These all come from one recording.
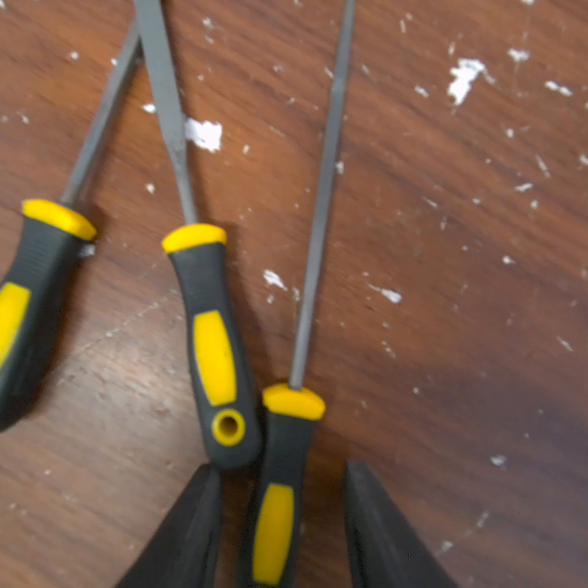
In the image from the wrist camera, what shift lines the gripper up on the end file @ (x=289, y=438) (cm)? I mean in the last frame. 0.6 centimeters to the right / 1.3 centimeters up
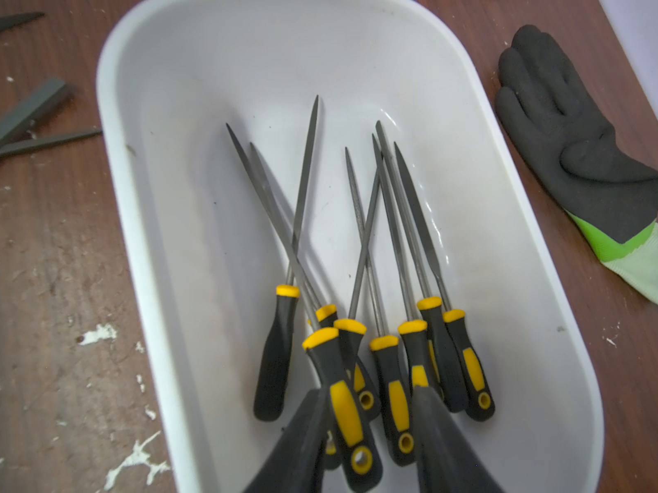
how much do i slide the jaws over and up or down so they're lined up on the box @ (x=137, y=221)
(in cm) 7.4 centimeters to the left / 5.4 centimeters up
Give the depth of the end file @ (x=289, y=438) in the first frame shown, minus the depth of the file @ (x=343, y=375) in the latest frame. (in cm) -3.8 centimeters
